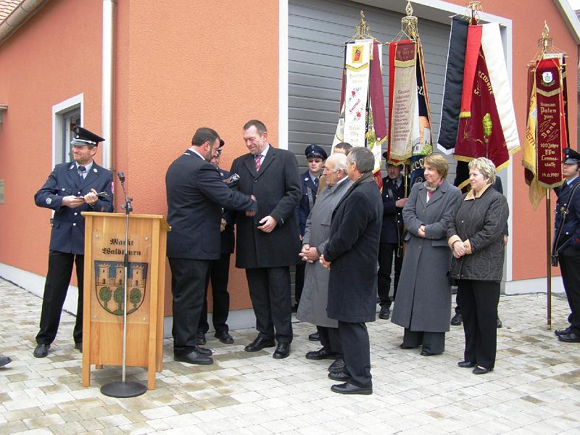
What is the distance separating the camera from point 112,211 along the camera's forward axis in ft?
18.1

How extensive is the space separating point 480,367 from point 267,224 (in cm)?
221

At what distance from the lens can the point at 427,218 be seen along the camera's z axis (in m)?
5.69

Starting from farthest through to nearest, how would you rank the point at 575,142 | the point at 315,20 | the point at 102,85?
the point at 575,142 → the point at 315,20 → the point at 102,85

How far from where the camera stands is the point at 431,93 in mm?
8938

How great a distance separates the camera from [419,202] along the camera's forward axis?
5.82 metres

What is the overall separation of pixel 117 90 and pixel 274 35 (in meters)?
1.86

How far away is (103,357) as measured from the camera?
4449mm

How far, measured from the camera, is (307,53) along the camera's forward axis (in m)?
7.41

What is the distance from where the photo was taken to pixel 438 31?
351 inches

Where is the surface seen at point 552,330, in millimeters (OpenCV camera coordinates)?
(3000, 1291, 6855)

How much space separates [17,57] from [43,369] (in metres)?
5.99

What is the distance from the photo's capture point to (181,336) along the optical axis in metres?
5.10

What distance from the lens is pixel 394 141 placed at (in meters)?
6.92

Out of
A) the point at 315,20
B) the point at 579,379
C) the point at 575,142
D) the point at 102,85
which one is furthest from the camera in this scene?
the point at 575,142

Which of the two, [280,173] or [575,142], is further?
[575,142]

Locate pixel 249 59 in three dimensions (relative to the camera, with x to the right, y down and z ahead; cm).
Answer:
(-44, -171, 650)

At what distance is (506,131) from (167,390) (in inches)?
175

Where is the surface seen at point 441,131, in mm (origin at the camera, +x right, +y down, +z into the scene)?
(1679, -950, 6621)

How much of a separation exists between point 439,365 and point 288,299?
1.48m

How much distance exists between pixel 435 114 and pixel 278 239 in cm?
457

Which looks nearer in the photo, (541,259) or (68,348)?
(68,348)
